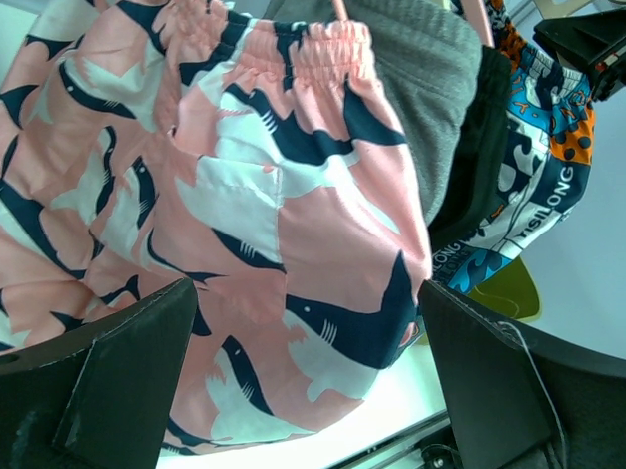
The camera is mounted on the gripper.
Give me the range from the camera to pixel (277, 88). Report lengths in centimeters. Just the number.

20.0

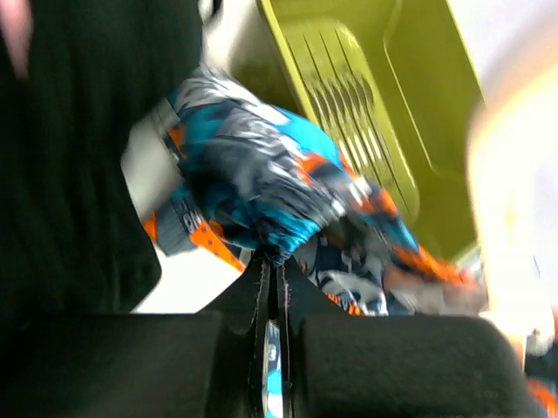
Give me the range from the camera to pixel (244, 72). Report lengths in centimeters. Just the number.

41.1

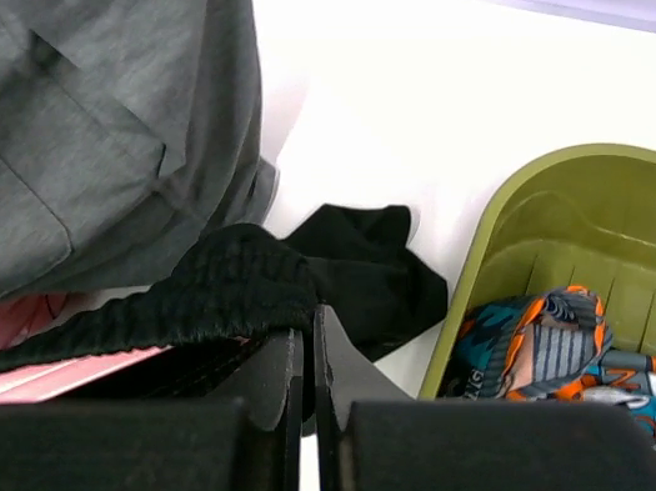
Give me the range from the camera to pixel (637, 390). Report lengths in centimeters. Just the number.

34.1

